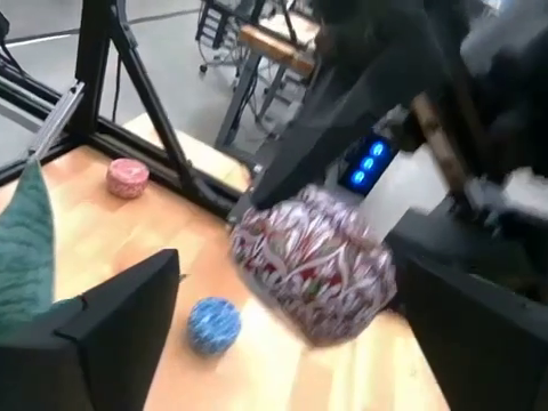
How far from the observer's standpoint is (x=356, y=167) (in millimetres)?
2618

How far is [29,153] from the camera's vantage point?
1.811 ft

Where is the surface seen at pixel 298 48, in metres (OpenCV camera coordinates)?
(0.114, -0.744, 1.758)

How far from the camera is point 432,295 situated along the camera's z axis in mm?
91

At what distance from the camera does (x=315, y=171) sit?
0.133 metres

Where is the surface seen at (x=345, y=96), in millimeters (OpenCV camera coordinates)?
(25, -39, 133)

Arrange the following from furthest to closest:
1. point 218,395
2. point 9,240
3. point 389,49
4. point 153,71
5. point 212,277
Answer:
1. point 153,71
2. point 212,277
3. point 218,395
4. point 9,240
5. point 389,49

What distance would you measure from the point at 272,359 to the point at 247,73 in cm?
158.4

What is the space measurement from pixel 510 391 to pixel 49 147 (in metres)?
0.661

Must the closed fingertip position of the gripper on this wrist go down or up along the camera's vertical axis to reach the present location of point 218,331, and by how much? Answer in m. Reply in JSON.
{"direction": "down", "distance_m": 0.127}

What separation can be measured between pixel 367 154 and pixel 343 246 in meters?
2.556

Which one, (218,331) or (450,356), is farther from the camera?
(218,331)

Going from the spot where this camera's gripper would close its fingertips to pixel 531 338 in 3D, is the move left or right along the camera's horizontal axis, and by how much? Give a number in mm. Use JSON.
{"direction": "right", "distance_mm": 37}

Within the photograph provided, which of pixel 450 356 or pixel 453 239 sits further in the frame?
pixel 453 239

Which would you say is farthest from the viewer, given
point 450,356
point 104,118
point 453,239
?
point 104,118

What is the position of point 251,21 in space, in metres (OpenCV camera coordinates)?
(-0.110, -0.898, 1.793)

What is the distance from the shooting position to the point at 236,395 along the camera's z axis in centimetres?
41.8

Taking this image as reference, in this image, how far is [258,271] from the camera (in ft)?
0.410

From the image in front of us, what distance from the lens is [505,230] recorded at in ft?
0.559

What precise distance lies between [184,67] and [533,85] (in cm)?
332.0

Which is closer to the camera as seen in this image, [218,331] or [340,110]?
[340,110]

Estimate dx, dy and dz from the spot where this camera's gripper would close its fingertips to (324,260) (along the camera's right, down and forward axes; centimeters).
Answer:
(1.0, 0.0, 0.9)

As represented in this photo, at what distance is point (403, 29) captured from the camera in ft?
0.384

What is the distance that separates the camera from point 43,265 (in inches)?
9.45

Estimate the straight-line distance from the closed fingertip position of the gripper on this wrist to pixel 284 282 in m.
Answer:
0.013

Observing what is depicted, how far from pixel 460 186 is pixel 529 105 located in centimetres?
4.5

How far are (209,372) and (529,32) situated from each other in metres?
0.419
